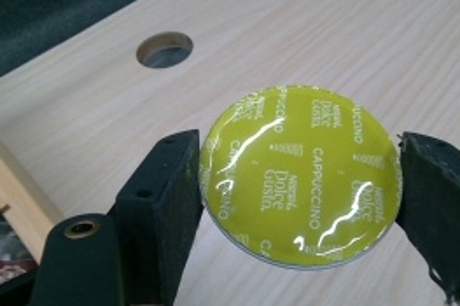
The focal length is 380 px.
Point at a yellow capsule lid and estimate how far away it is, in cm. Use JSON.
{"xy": [299, 177], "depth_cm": 8.3}
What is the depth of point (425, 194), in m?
0.08
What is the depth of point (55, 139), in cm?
27.5
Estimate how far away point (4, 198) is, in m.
0.16
